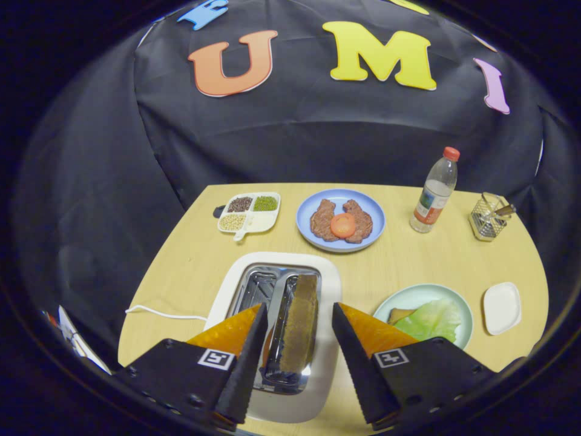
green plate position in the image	(423,297)
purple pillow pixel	not in this picture
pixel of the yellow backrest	not in view
